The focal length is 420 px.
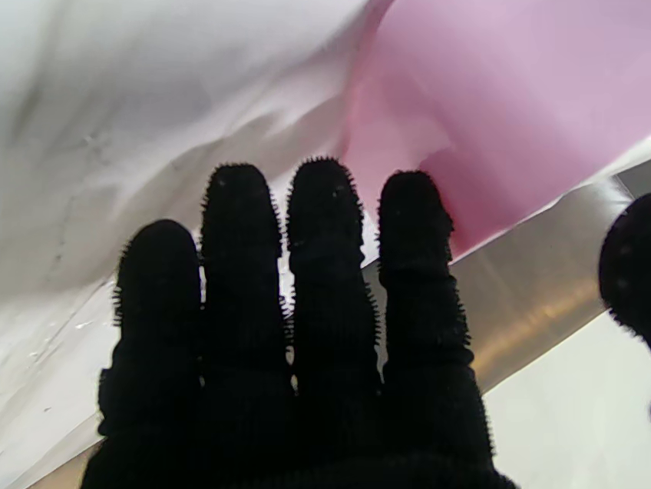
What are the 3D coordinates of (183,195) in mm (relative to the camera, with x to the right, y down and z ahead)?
(-45, -15, 132)

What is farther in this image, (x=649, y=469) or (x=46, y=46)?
(x=649, y=469)

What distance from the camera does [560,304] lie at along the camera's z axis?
0.444 meters

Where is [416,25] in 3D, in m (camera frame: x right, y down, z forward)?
(0.023, -0.055, 0.107)

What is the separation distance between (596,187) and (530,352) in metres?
0.215

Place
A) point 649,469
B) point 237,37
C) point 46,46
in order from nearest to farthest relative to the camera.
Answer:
1. point 46,46
2. point 237,37
3. point 649,469

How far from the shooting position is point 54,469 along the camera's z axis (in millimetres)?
425

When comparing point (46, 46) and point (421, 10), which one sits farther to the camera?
point (421, 10)

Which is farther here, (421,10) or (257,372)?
(421,10)

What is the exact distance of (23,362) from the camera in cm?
16.9

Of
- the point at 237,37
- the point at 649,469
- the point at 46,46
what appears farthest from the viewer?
the point at 649,469

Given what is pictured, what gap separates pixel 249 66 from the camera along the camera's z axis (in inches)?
3.97

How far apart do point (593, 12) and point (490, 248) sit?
398mm

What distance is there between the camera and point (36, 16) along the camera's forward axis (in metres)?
0.066

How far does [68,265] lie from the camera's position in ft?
0.422

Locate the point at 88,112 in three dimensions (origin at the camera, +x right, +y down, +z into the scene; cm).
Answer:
(-4.8, -2.7, 8.6)

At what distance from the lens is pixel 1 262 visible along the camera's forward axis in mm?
109

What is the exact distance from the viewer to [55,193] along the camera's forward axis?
0.327 ft

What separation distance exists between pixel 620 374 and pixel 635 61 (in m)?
0.439

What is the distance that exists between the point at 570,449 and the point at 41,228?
18.51 inches

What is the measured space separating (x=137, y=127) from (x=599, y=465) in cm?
48.6

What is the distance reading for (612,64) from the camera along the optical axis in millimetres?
94

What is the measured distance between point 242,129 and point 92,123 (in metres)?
0.041
